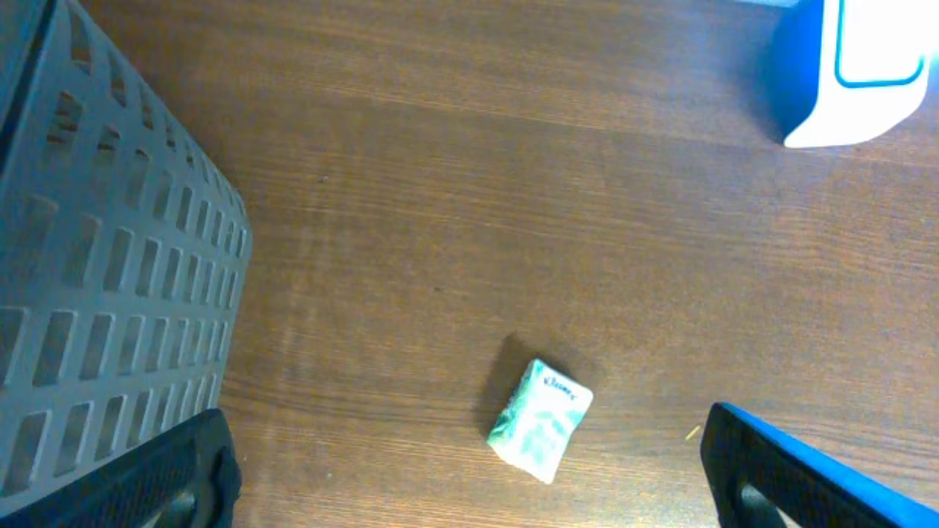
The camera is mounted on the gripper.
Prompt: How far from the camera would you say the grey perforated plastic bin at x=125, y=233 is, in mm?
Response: Its depth is about 214 millimeters.

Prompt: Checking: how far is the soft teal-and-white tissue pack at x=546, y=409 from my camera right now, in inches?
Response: Estimated at 14.0 inches.

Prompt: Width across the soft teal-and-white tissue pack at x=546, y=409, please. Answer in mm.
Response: About 49 millimeters, judging by the image.

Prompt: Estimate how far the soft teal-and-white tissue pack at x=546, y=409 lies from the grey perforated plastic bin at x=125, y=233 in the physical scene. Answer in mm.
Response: Close to 284 millimeters.

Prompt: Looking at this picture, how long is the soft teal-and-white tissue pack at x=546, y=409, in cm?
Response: Looks like 7.7 centimeters.

